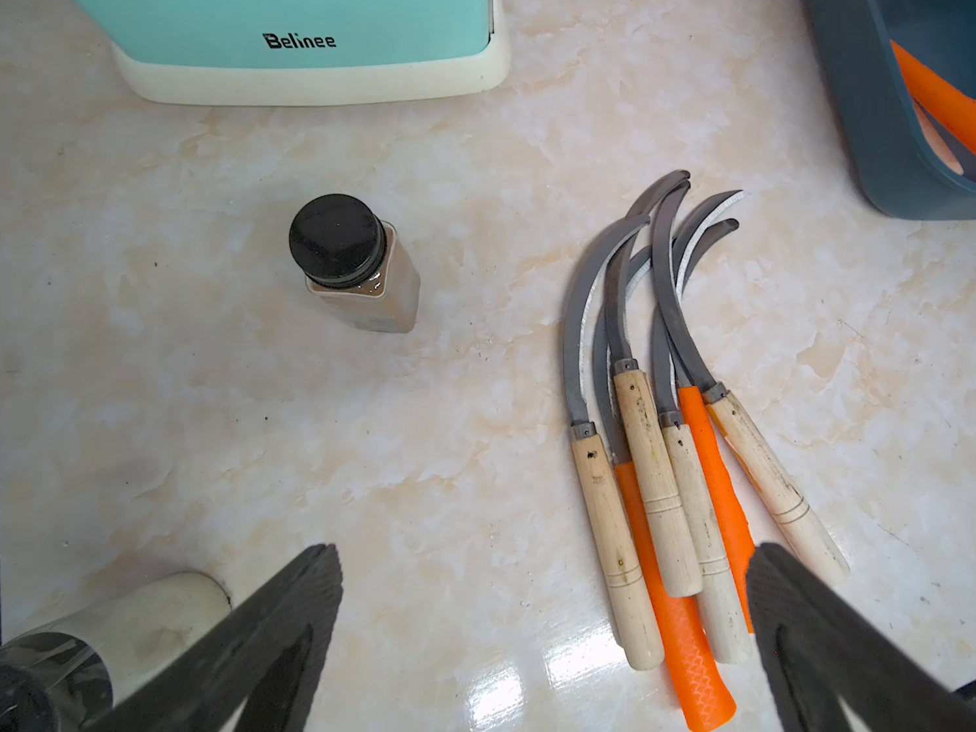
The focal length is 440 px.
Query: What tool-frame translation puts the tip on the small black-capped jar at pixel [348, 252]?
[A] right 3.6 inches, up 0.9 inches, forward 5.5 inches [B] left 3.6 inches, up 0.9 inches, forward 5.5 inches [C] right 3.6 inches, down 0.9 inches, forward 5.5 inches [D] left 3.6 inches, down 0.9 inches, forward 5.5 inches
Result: [B] left 3.6 inches, up 0.9 inches, forward 5.5 inches
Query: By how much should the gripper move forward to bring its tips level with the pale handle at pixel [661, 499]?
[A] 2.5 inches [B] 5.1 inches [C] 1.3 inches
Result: [B] 5.1 inches
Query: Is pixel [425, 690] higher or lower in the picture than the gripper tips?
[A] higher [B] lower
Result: [B] lower
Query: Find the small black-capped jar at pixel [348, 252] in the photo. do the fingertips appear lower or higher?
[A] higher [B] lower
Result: [B] lower
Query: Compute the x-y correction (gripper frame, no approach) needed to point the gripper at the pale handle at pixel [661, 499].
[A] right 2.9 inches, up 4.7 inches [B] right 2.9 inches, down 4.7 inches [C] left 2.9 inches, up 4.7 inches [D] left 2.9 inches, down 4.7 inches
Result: [B] right 2.9 inches, down 4.7 inches
